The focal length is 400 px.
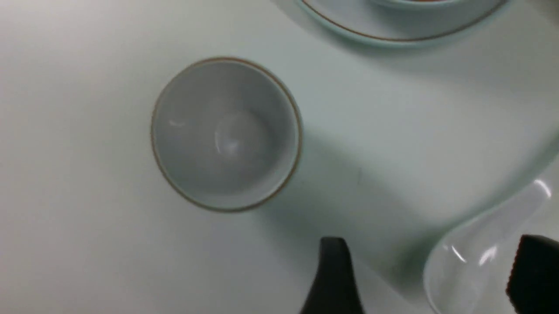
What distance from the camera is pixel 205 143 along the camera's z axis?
26.0cm

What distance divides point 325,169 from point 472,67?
0.118 m

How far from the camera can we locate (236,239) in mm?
273

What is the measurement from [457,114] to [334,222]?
0.355 ft

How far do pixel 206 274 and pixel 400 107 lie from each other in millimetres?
174

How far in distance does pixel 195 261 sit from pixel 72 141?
0.394 ft

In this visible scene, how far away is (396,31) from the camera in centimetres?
25.4

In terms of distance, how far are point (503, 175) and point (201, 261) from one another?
0.210m

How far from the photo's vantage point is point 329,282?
0.090m

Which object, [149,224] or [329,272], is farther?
[149,224]

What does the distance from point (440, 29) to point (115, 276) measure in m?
0.274

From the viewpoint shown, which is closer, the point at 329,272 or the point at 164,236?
the point at 329,272

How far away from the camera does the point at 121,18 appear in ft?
0.908

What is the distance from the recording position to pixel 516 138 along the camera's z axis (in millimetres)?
261

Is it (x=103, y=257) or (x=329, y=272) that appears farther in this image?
(x=103, y=257)

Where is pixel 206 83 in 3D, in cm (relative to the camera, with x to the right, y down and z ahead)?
(-4.6, -4.5, 22.3)

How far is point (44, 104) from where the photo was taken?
28.0 centimetres

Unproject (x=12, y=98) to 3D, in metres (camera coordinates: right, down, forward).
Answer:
(-0.195, -0.047, 0.282)

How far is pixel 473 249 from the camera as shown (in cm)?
26.3

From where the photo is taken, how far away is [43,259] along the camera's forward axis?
280mm

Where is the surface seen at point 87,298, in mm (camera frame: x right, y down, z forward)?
(-140, 94, 278)
